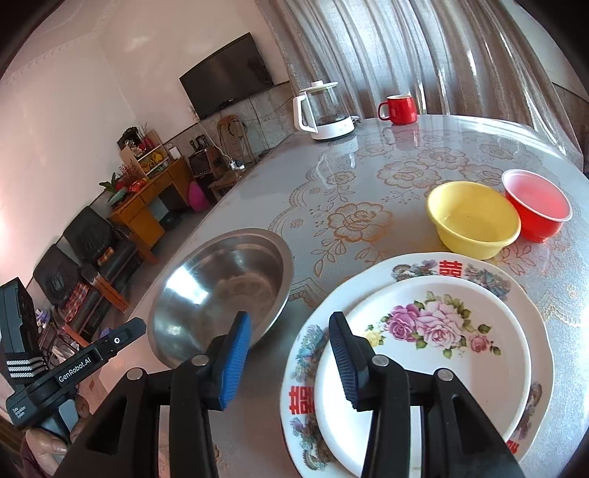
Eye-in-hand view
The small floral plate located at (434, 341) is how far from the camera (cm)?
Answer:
13.3 centimetres
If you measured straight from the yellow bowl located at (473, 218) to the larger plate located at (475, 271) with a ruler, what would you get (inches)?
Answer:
4.8 inches
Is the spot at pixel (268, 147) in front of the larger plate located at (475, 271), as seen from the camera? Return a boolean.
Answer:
false
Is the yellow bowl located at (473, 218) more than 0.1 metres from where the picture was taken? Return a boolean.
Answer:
true
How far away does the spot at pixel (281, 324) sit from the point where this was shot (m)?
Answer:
0.219 metres
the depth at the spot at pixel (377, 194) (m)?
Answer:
0.318 metres
